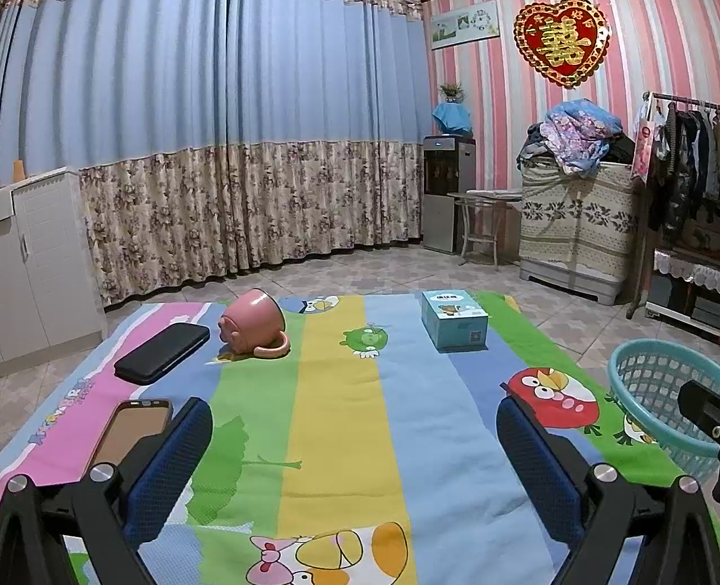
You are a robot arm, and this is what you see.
Locate the cartoon-print cloth and estimate the distance from the camera (m). -> [341, 452], 0.3 m
From where this photo was taken, how far away is the tipped pink mug (m)? A rough figure will do. -> 0.4 m
Where in the image do you see a light blue box, and how far from the camera (in m)? -> [453, 319], 0.4 m
